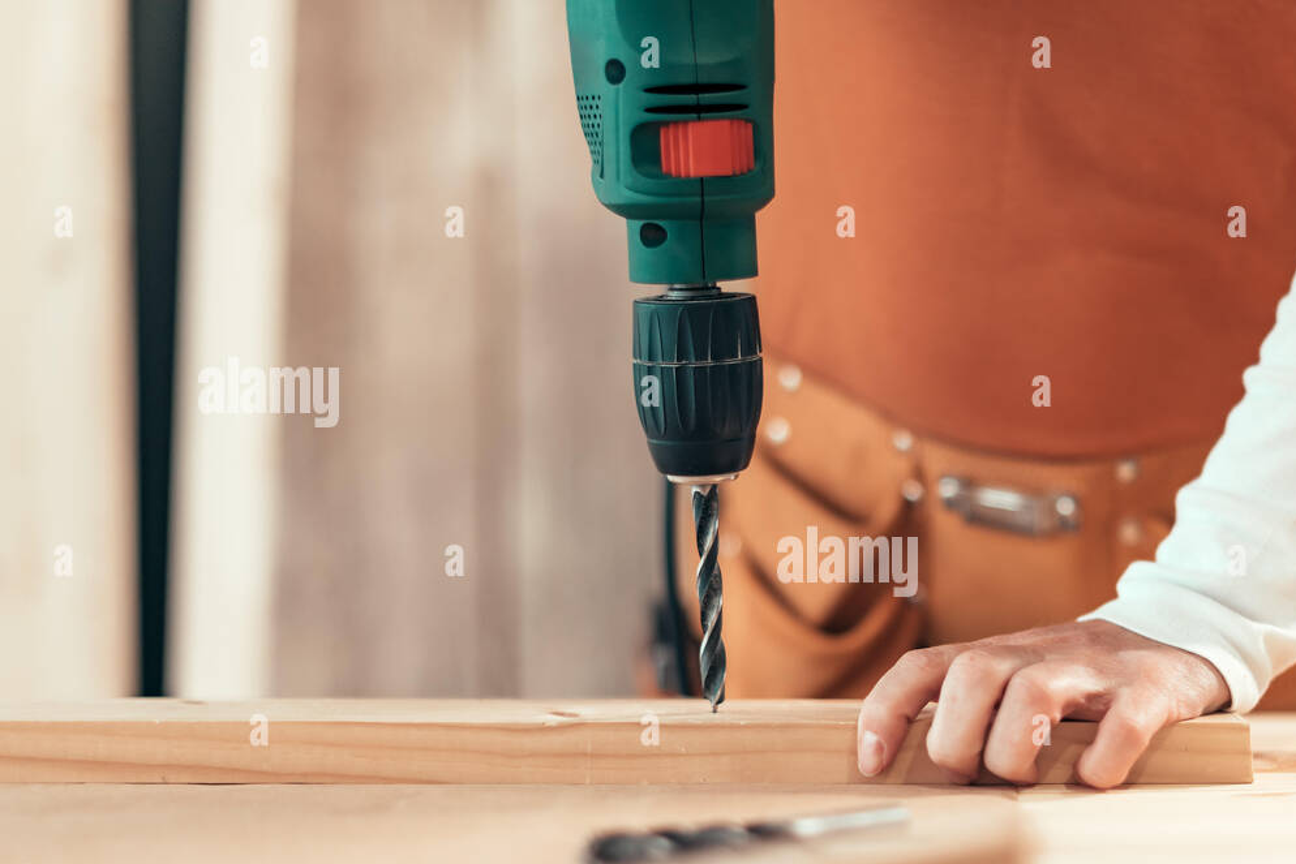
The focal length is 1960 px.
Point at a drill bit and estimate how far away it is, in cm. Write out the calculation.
Position in the image: (709, 593)
Endpoints: (706, 485), (713, 712)
Size in pixels = √((713 − 706)² + (712 − 485)²) = 227 px
Real size ≈ 8.0 cm
Distance from the camera = focal length × real size ÷ size in pixels = 1960 × 8.0 ÷ 227 = 69.1 cm
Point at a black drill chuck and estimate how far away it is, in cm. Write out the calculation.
Position in the image: (699, 381)
Endpoints: (694, 287), (702, 478)
Size in pixels = √((702 − 694)² + (478 − 287)²) = 191 px
Real size ≈ 6.3 cm
Distance from the camera = focal length × real size ÷ size in pixels = 1960 × 6.3 ÷ 191 = 64.6 cm
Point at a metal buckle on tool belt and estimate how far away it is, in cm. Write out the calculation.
Position in the image: (1011, 507)
Endpoints: (938, 494), (1082, 520)
Size in pixels = √((1082 − 938)² + (520 − 494)²) = 146 px
Real size ≈ 6.8 cm
Distance from the camera = focal length × real size ÷ size in pixels = 1960 × 6.8 ÷ 146 = 91.3 cm
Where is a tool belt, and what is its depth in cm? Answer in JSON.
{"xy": [1077, 553], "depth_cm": 91.5}
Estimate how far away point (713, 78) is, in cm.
63.4
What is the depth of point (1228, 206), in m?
0.887
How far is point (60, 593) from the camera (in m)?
1.151
